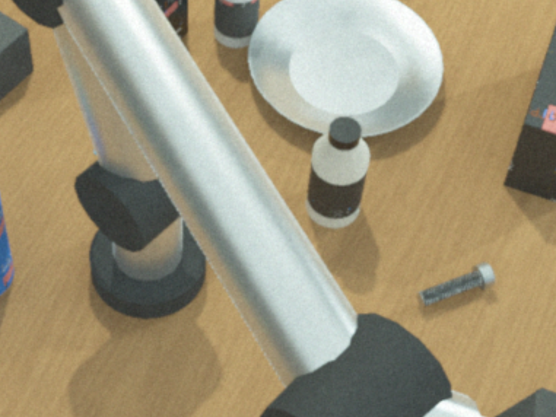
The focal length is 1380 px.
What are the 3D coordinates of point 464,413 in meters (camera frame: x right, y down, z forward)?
(0.116, 0.127, 0.854)

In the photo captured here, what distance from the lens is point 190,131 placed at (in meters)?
0.91

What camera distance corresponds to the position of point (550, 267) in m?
1.33

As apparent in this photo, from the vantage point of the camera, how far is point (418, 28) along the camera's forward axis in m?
1.46

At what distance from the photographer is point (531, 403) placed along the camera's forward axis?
35.23 inches

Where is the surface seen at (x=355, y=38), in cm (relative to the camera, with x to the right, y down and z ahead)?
(8.3, -18.2, 147.4)

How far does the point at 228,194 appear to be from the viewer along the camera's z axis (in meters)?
0.89

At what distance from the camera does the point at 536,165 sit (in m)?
1.34

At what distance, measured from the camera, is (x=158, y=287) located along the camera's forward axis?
49.39 inches

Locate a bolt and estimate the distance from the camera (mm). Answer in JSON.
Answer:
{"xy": [458, 285], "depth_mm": 1294}

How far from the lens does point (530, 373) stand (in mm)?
1267
